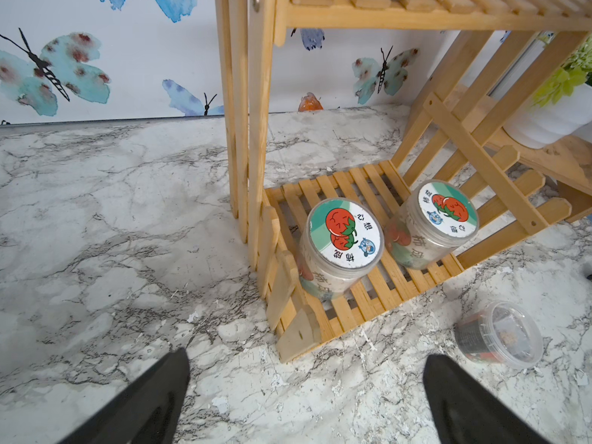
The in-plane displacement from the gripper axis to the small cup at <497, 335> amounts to 0.222 metres to the right and 0.155 metres down.
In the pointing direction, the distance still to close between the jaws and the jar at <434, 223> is 0.192 metres.
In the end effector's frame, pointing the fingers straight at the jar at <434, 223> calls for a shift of 0.145 metres to the right and 0.044 metres down.
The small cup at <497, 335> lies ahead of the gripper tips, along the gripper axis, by 0.144 metres.
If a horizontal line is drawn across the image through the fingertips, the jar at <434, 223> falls above it.
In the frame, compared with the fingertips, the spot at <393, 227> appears higher.
